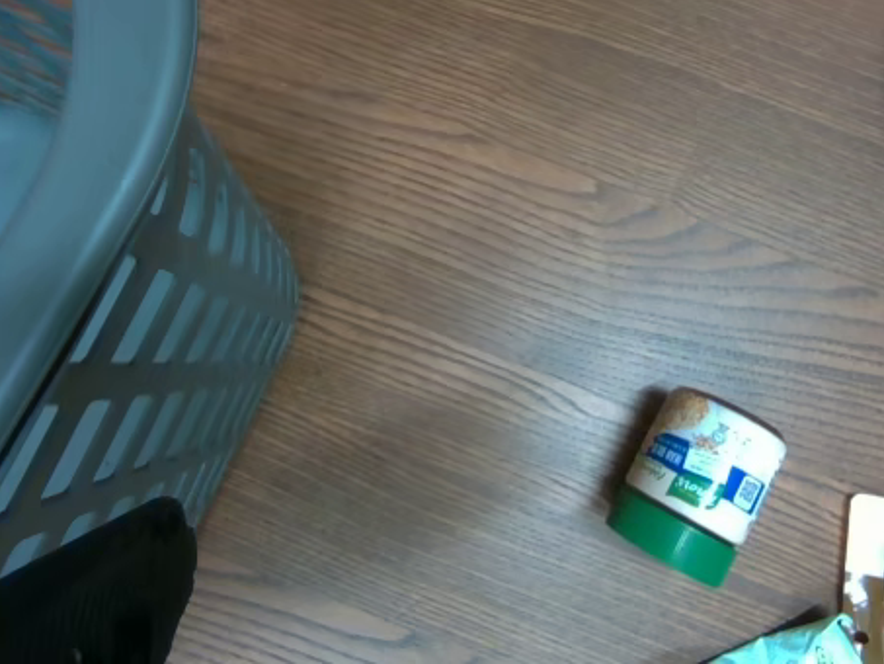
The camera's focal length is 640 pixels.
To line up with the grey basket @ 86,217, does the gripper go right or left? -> left
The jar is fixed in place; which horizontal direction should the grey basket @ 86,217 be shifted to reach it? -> right
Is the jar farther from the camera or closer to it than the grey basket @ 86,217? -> farther
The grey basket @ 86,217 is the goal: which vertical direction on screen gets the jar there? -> up
